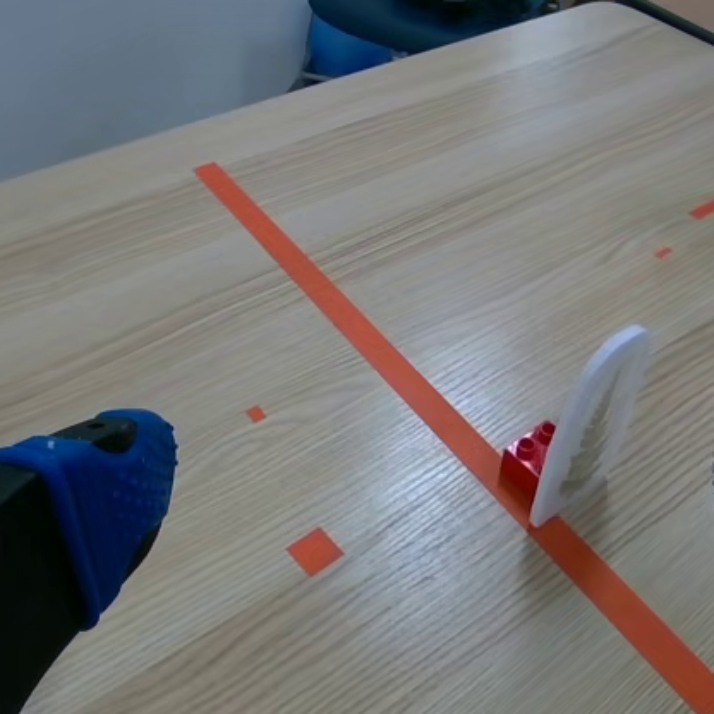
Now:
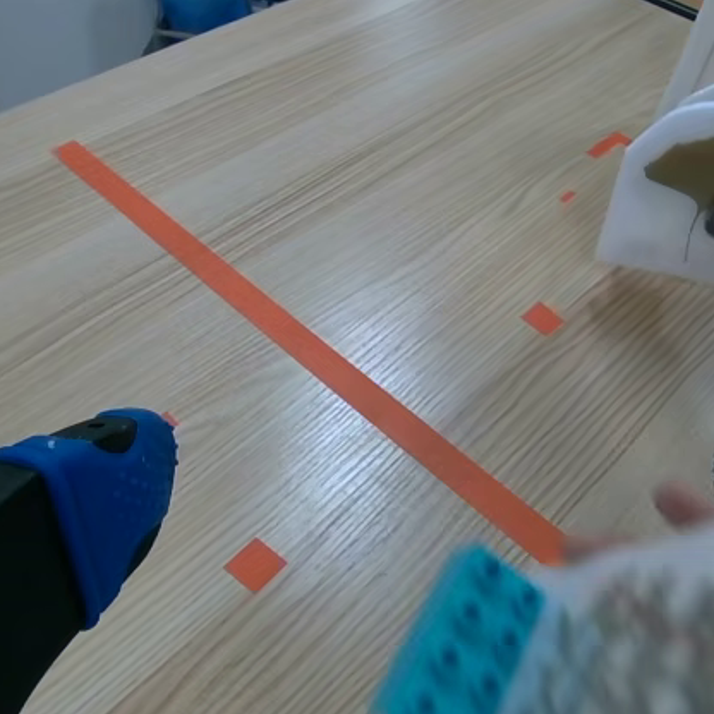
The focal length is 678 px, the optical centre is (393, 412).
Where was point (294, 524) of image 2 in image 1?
[355, 520]
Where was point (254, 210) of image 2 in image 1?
[363, 236]
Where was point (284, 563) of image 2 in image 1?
[340, 554]
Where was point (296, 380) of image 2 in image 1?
[378, 391]
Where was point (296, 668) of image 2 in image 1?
[337, 649]
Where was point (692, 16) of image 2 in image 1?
out of view
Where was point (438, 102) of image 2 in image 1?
[549, 153]
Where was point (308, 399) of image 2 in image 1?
[386, 409]
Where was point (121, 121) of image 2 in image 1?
[257, 147]
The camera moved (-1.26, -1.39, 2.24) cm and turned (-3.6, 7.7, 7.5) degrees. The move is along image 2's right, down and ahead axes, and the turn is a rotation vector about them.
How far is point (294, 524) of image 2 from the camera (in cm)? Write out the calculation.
Same point in image 1: (355, 520)
Lens distortion: small
With the camera's turn undone = (355, 520) rotated by (3.6, -7.7, -7.5) degrees = (275, 488)
Disparity in y = 488 - 524 = -36 px
Pixels from centre = 488 - 412 = 76 px
Depth = (focal length * move down - pixels from centre * move ahead) / disparity = (678 * (-1.39) - 76 * 2.24) / (-36) = (-942.42 - 170.24) / (-36) = -1112.66 / (-36) = 30.9 cm
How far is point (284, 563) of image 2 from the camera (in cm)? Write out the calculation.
Same point in image 1: (340, 554)
Lens distortion: small
With the camera's turn undone = (340, 554) rotated by (3.6, -7.7, -7.5) degrees = (265, 524)
Disparity in y = 524 - 563 = -39 px
Pixels from centre = 524 - 412 = 112 px
Depth = (focal length * move down - pixels from centre * move ahead) / disparity = (678 * (-1.39) - 112 * 2.24) / (-39) = (-942.42 - 250.88) / (-39) = -1193.3 / (-39) = 30.6 cm
